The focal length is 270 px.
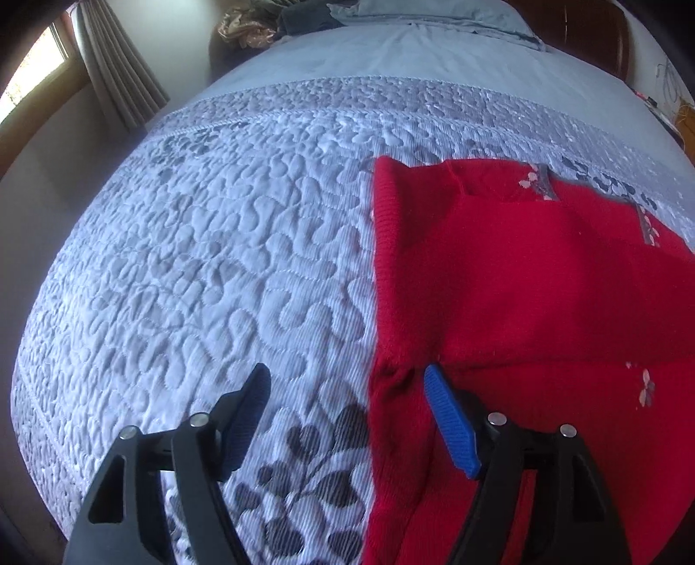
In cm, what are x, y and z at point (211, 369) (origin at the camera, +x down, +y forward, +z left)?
(4.5, 14.6, 8.4)

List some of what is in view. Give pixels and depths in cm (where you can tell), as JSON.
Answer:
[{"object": "quilted bedspread", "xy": [195, 260], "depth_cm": 19.3}, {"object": "red knit garment", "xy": [521, 283], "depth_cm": 13.4}, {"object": "curtain", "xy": [117, 73]}]

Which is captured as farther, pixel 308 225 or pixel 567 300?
pixel 308 225

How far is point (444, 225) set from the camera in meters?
0.163

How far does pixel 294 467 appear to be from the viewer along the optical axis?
116mm

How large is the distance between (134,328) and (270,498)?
0.166 meters

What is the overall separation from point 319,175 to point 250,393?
193 millimetres

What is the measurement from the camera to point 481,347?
12.8 cm

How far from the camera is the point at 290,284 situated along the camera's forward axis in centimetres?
17.2

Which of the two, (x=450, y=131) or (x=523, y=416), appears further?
(x=450, y=131)

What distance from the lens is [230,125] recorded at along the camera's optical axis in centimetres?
30.8

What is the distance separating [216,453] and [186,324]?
0.131 meters

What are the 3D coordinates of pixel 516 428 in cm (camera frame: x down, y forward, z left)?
(4.2, 6.5, -5.4)

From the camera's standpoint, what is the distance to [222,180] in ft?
0.783

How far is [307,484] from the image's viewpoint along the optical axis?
112mm

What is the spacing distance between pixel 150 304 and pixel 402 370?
198 mm

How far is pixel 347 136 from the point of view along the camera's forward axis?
247 mm

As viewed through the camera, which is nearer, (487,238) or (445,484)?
(445,484)
